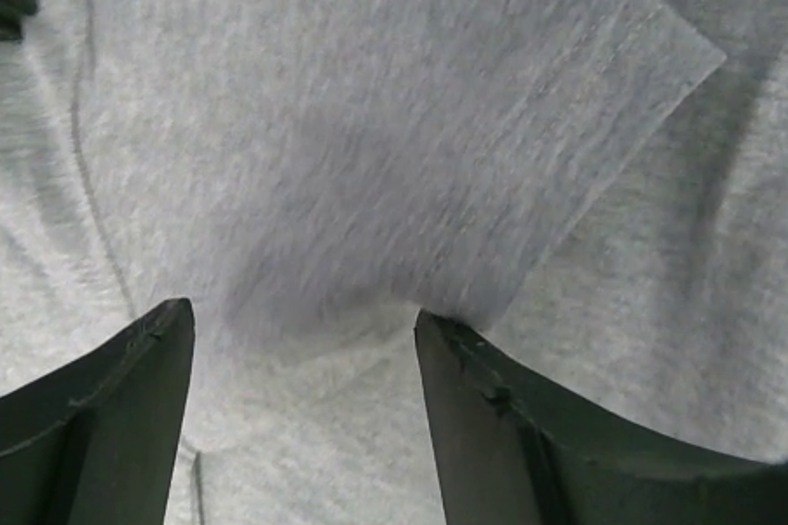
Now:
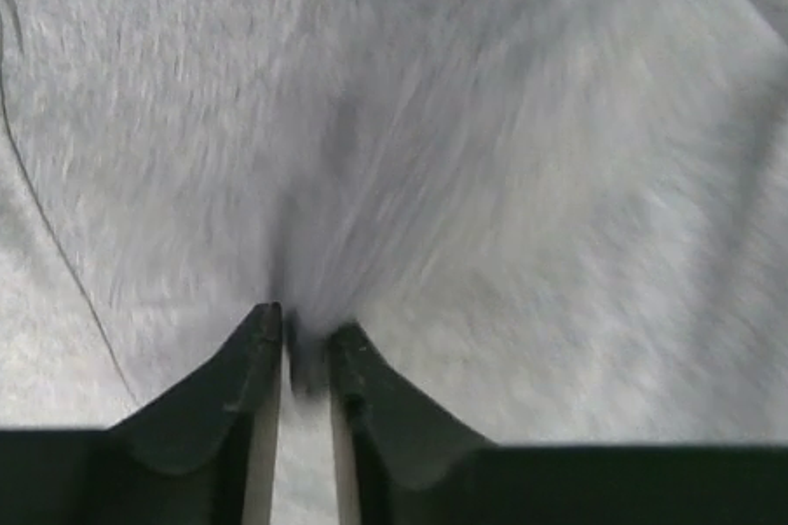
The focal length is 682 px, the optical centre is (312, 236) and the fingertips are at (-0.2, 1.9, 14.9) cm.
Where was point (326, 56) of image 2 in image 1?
[344, 96]
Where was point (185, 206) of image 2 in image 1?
[221, 218]
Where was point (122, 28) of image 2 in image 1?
[174, 69]
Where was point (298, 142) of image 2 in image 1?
[315, 166]
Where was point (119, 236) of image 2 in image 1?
[166, 242]
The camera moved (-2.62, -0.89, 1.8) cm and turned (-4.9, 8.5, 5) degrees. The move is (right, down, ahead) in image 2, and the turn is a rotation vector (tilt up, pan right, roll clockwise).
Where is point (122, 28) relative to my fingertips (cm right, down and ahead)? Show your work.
In image 1: (174, 69)
Lens distortion: small
Corrected for the turn = (174, 69) rotated by (4.9, -8.5, -5) degrees = (42, 15)
Parallax in x = 42 - 122 = -80 px
Pixels from centre = 42 - 312 = -270 px
Depth = (focal length × move right - pixels from centre × move ahead) / parallax = (682 × (-2.62) - (-270) × 1.8) / (-80) = (-1786.84 - (-486)) / (-80) = -1300.84 / (-80) = 16.3 cm
Right of the camera = (x - centre x) × depth / focal length = (122 - 312) × 16.3 / 682 = -4.5 cm
Down from the camera = (y - centre y) × depth / focal length = (28 - 236) × 16.3 / 682 = -5.0 cm
From the fingertips = (right, down, depth) - fingertips = (-4.5, -5.0, 16.3) - (-0.2, 1.9, 14.9) = (-4.3, -6.9, 1.4) cm
Between the fingers? no
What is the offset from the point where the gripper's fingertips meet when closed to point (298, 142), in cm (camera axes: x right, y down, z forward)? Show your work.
In image 1: (315, 166)
Lens distortion: small
Corrected for the turn = (315, 166) rotated by (4.9, -8.5, -5) degrees = (204, 110)
Parallax in x = 204 - 298 = -94 px
Pixels from centre = 204 - 312 = -108 px
Depth = (focal length × move right - pixels from centre × move ahead) / parallax = (682 × (-2.62) - (-108) × 1.8) / (-94) = (-1786.84 - (-194.4)) / (-94) = -1592.44 / (-94) = 16.9 cm
Right of the camera = (x - centre x) × depth / focal length = (298 - 312) × 16.9 / 682 = -0.3 cm
Down from the camera = (y - centre y) × depth / focal length = (142 - 236) × 16.9 / 682 = -2.3 cm
From the fingertips = (right, down, depth) - fingertips = (-0.3, -2.3, 16.9) - (-0.2, 1.9, 14.9) = (-0.1, -4.2, 2.0) cm
Between the fingers? no
